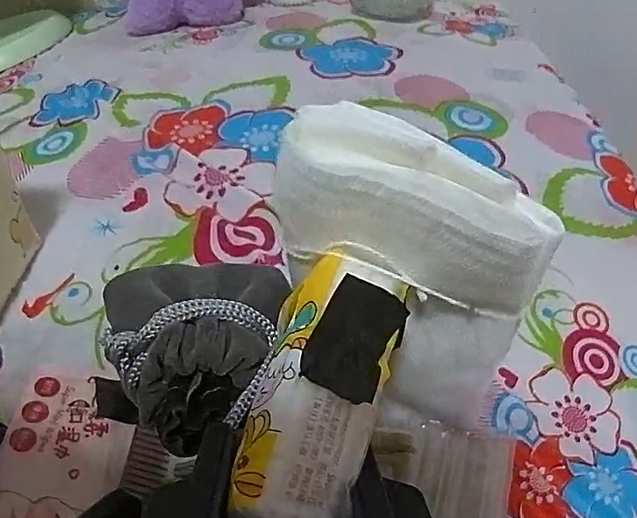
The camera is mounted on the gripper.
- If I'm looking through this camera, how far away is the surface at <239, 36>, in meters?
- 0.468 m from the camera.
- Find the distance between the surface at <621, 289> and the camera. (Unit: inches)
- 9.0 in.
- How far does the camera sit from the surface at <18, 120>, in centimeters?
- 37.5 cm from the camera.
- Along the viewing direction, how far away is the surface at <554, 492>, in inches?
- The surface at <554, 492> sits about 6.3 in away.
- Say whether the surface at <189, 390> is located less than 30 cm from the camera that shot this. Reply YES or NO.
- YES
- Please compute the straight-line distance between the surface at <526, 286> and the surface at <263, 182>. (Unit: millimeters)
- Best guess: 191 mm.
